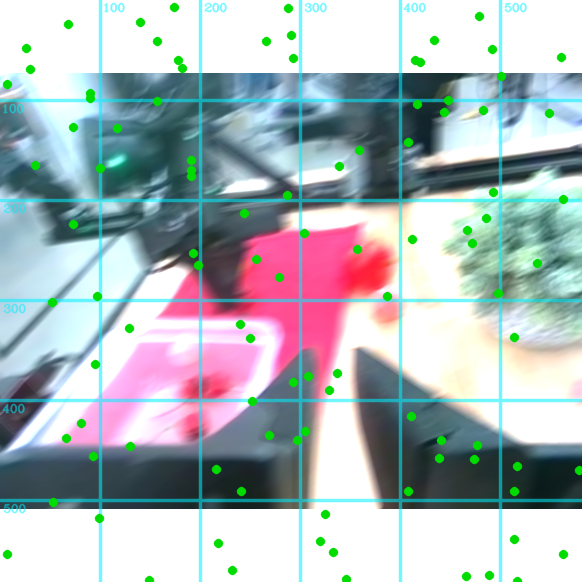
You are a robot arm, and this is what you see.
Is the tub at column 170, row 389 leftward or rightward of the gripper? Left
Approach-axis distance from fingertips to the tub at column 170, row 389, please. 0.233 m
